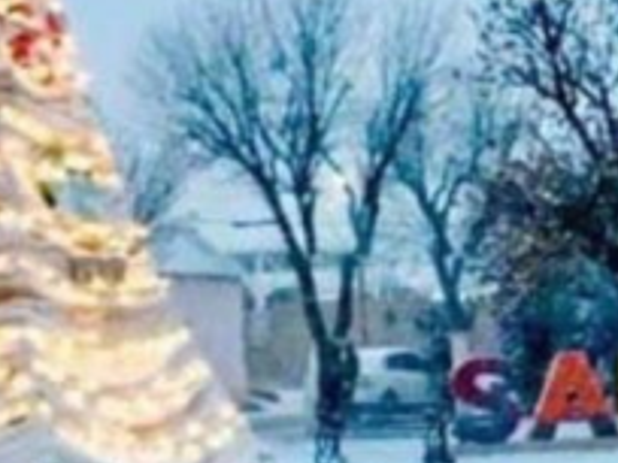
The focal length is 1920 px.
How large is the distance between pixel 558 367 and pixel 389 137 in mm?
10448

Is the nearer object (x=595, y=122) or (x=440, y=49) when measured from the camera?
(x=595, y=122)

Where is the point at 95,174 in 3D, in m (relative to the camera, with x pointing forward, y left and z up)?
(10.80, 1.17, 0.32)

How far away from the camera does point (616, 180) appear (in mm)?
16911

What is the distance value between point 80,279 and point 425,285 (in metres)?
46.8

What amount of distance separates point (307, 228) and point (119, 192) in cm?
2712

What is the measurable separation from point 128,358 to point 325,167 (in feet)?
101

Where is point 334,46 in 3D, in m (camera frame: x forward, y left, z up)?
(39.48, -0.54, 3.79)

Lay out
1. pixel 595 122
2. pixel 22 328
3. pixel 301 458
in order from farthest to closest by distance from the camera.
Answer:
pixel 301 458 → pixel 595 122 → pixel 22 328

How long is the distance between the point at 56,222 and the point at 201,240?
40.3m

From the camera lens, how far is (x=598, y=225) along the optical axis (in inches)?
672

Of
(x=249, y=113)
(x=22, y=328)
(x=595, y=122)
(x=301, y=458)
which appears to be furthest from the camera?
(x=249, y=113)

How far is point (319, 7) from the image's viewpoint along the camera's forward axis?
39.7m

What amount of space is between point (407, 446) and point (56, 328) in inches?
854

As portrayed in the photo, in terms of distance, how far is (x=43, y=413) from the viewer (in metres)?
8.77

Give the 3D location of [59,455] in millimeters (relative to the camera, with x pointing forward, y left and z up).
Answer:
(8570, 1077, -975)

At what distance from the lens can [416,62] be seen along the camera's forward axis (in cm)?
4059

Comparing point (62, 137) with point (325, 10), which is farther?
point (325, 10)

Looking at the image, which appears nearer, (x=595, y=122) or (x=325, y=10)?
(x=595, y=122)

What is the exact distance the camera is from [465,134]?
139 feet

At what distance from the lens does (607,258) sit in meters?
17.1

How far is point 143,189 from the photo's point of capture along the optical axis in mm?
48319

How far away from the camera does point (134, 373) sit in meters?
9.87
